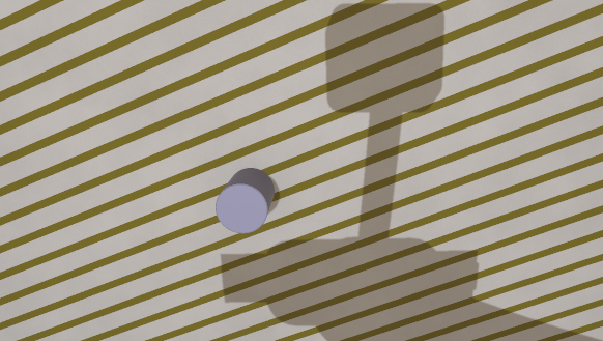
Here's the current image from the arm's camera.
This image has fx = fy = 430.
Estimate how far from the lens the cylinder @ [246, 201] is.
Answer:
about 21.8 cm
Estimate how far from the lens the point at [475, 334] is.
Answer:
about 27.2 cm
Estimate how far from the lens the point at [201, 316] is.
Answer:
about 27.6 cm
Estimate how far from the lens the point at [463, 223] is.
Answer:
about 25.4 cm
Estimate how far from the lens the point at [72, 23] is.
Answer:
about 23.6 cm
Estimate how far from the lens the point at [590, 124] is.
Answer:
about 23.8 cm
